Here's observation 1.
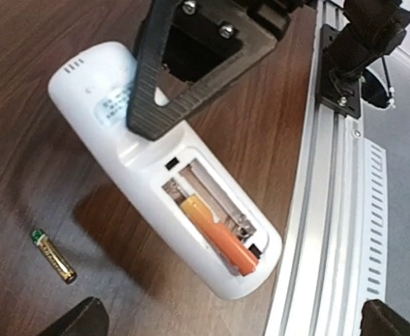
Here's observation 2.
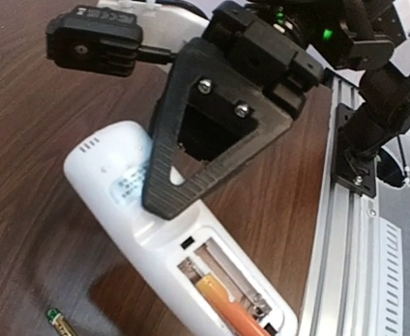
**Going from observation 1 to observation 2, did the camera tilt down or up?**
up

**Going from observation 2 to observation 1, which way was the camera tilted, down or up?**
down

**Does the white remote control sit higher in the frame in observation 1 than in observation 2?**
yes

